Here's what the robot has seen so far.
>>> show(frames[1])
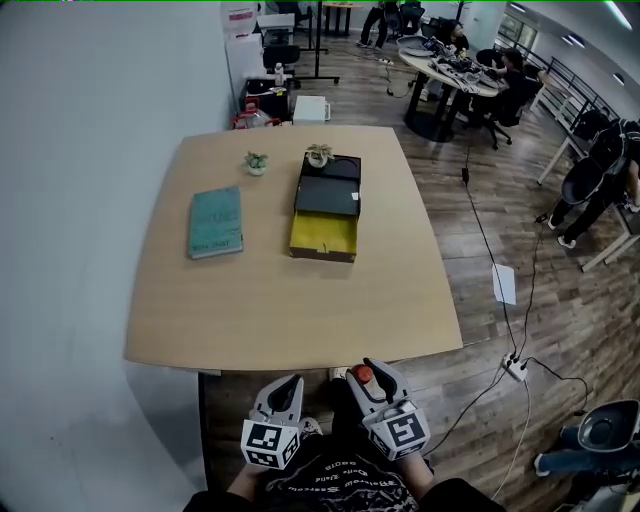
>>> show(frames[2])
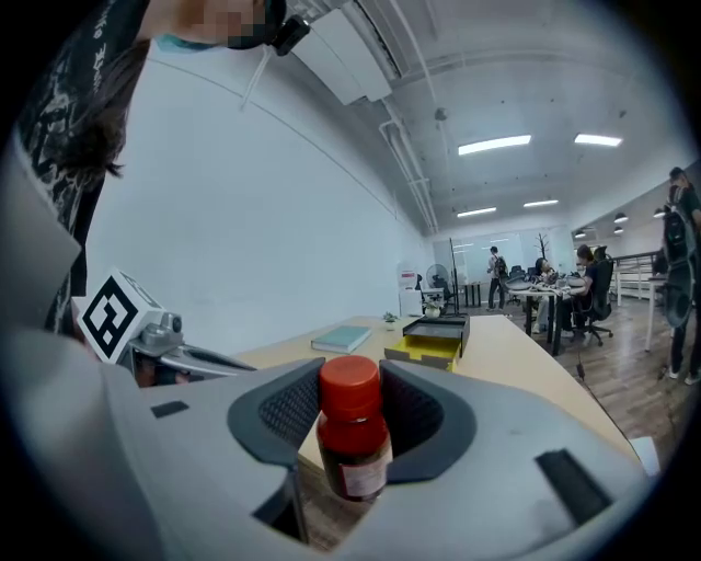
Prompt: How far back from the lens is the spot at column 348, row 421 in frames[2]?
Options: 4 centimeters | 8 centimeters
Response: 8 centimeters

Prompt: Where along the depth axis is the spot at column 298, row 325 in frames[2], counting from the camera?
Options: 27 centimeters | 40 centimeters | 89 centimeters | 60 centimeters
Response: 89 centimeters

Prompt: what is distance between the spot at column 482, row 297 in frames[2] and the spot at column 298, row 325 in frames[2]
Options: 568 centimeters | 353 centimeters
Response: 568 centimeters

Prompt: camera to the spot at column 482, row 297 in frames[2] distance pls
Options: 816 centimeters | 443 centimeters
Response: 443 centimeters

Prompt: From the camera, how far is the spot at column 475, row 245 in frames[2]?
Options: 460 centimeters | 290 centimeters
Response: 460 centimeters

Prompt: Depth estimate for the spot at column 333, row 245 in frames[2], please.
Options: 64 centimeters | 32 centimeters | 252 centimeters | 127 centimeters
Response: 127 centimeters

